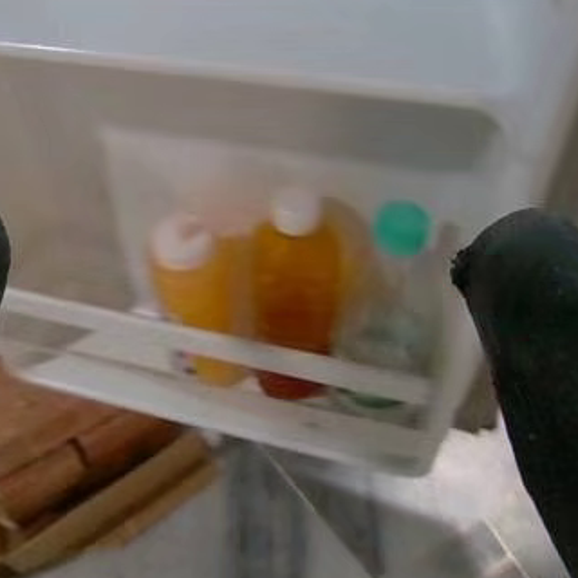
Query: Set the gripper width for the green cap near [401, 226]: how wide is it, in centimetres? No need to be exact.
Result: 3 cm
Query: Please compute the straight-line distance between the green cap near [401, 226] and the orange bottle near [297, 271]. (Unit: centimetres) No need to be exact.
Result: 7 cm
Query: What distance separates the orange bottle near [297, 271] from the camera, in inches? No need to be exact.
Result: 17 in
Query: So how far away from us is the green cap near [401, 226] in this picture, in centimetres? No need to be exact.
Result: 38 cm
